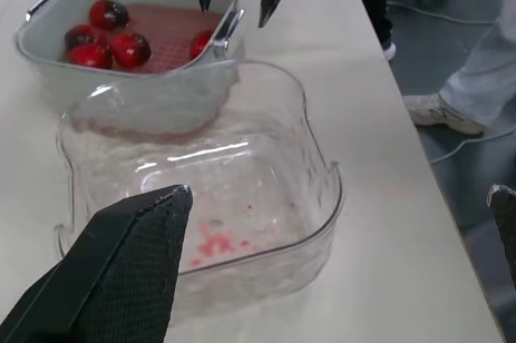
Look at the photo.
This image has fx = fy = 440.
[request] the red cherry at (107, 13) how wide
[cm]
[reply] The red cherry at (107, 13): about 3.1 centimeters.
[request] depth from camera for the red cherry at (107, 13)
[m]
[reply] 0.376 meters.
